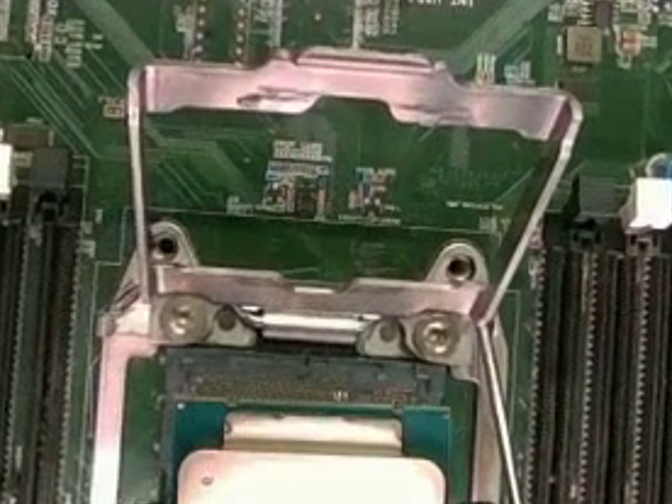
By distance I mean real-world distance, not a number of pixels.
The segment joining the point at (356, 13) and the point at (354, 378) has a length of 2.7in.
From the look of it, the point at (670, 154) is 7.5in from the camera.
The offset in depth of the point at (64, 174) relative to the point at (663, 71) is -1.0in.
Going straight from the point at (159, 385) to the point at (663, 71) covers 4.4in.
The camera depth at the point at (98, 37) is 7.0in.
